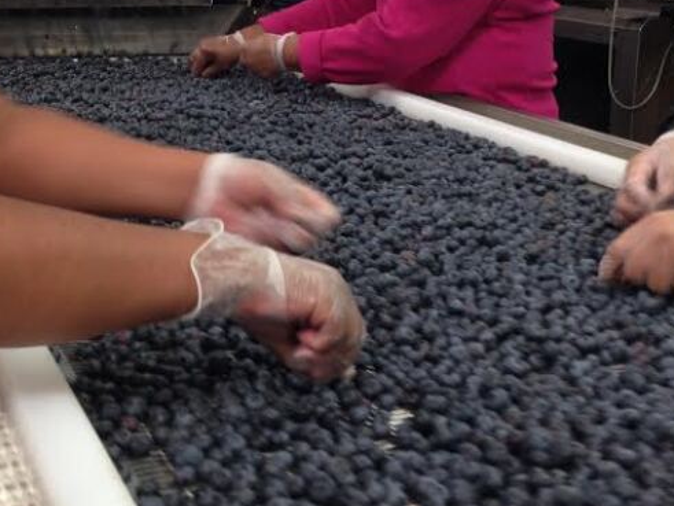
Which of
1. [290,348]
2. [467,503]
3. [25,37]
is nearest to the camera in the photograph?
[467,503]

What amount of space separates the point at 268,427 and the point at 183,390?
0.37 feet

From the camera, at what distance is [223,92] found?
2.49 m

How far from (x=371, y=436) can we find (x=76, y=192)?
0.66 m

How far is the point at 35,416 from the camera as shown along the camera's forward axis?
861 mm

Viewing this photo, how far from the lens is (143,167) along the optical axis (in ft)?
4.35

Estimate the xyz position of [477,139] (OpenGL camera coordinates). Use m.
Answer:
(0.29, 0.23, -1.95)

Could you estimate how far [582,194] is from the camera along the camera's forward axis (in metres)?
1.59

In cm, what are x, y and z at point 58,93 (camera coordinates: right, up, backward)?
(-71, 41, -245)

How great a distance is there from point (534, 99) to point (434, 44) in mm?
309

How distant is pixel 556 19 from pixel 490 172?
2225 millimetres

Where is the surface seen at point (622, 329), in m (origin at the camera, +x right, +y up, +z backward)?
(0.32, -0.09, -1.07)

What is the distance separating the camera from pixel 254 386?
38.0 inches

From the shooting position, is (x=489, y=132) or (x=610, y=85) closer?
(x=489, y=132)

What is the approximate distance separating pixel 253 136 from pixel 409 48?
48cm

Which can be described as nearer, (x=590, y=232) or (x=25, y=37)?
(x=590, y=232)

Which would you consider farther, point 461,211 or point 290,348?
point 461,211

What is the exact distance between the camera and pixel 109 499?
0.75 meters

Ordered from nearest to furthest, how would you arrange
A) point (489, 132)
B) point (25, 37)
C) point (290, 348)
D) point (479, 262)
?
point (290, 348) → point (479, 262) → point (489, 132) → point (25, 37)

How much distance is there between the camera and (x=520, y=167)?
68.5 inches

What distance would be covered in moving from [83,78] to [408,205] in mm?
1466

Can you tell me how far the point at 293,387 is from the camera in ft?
3.17

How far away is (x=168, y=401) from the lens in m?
0.94
